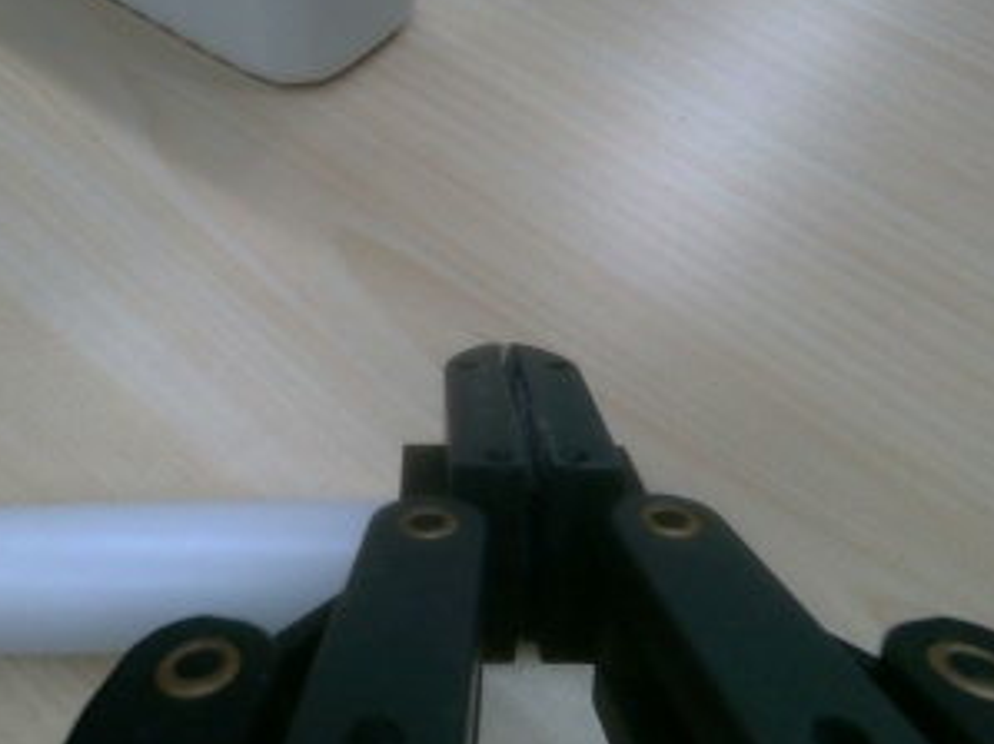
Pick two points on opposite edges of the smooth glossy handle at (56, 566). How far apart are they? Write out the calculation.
Physical size ≈ 2.1 cm
Opposite edges: (54, 509), (59, 652)
Size in pixels = √((59 − 54)² + (652 − 509)²) = 143 px
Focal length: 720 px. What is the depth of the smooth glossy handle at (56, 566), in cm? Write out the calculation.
Distance from the camera = focal length × physical size ÷ size in pixels = 720 × 2.1 ÷ 143 = 10.6 cm
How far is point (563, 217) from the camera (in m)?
0.199
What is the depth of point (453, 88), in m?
0.222
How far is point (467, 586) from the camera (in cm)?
6.3
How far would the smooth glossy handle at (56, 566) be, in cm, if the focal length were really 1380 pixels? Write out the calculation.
Distance from the camera = focal length × physical size ÷ size in pixels = 1380 × 2.1 ÷ 143 = 20.3 cm
